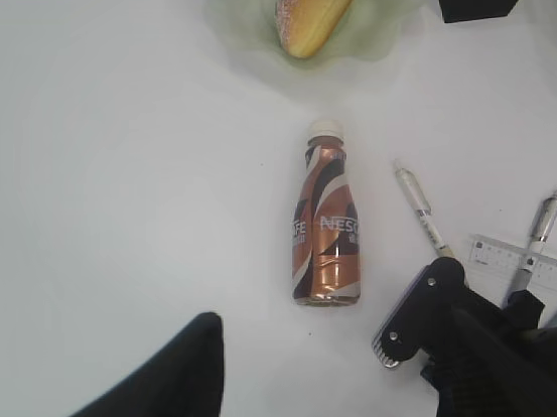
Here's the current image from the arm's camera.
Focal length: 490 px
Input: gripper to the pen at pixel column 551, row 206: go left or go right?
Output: right
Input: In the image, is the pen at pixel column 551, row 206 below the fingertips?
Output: no
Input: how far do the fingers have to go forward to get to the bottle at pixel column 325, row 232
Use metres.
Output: approx. 0.271 metres
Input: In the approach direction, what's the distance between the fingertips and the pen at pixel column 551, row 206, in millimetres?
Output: approx. 351 millimetres
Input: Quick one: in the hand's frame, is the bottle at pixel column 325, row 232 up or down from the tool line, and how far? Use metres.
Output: 0.084 metres down
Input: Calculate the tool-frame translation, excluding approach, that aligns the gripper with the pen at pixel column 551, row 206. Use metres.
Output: 0.214 metres right; 0.091 metres down
